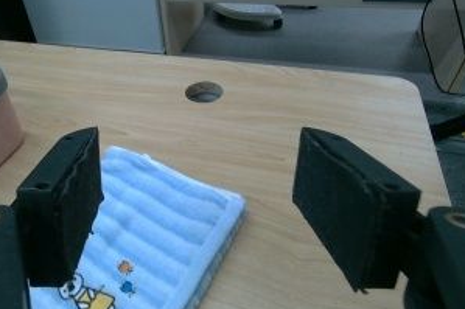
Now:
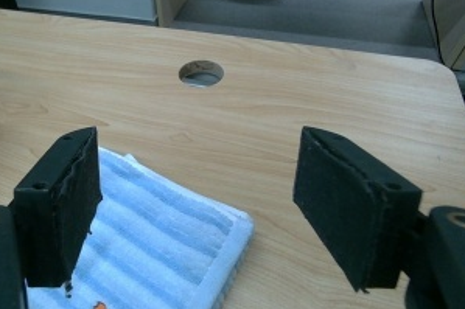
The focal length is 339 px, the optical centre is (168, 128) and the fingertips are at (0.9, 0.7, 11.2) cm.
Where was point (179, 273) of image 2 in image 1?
[186, 238]
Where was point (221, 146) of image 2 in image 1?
[221, 148]
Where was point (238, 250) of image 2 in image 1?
[233, 220]
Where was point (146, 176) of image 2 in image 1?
[160, 169]
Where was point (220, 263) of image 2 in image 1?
[218, 230]
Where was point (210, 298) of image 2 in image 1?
[210, 254]
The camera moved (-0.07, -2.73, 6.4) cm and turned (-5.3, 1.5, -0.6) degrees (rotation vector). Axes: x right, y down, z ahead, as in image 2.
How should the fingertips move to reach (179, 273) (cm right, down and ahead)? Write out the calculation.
In image 1: (186, 238)
Lens distortion: small
Corrected for the turn = (186, 238) rotated by (5.3, -1.5, 0.6) degrees = (176, 204)
Shift in y = 204 − 273 = -69 px
Pixels from centre = 204 − 128 = 76 px
Depth = (focal length × move down − pixels from centre × move ahead) ÷ shift = (339 × (-2.73) − 76 × 6.4) ÷ (-69) = (-925.47 − 486.4) ÷ (-69) = -1411.87 ÷ (-69) = 20.5 cm
Right of the camera = (x − centre x) × depth ÷ focal length = (179 − 168) × 20.5 ÷ 339 = 0.7 cm
Down from the camera = (y − centre y) × depth ÷ focal length = (273 − 128) × 20.5 ÷ 339 = 8.8 cm
From the fingertips = (right, down, depth) − fingertips = (0.7, 8.8, 20.5) − (0.9, 0.7, 11.2) = (-0.2, 8.1, 9.3) cm
Between the fingers? no
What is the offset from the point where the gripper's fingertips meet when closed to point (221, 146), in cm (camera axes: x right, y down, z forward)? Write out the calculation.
In image 1: (221, 148)
Lens distortion: small
Corrected for the turn = (221, 148) rotated by (5.3, -1.5, 0.6) degrees = (212, 117)
Shift in y = 117 − 146 = -29 px
Pixels from centre = 117 − 128 = -11 px
Depth = (focal length × move down − pixels from centre × move ahead) ÷ shift = (339 × (-2.73) − (-11) × 6.4) ÷ (-29) = (-925.47 − (-70.4)) ÷ (-29) = -855.07 ÷ (-29) = 29.5 cm
Right of the camera = (x − centre x) × depth ÷ focal length = (221 − 168) × 29.5 ÷ 339 = 4.6 cm
Down from the camera = (y − centre y) × depth ÷ focal length = (146 − 128) × 29.5 ÷ 339 = 1.6 cm
From the fingertips = (right, down, depth) − fingertips = (4.6, 1.6, 29.5) − (0.9, 0.7, 11.2) = (3.7, 0.9, 18.3) cm
Between the fingers? no
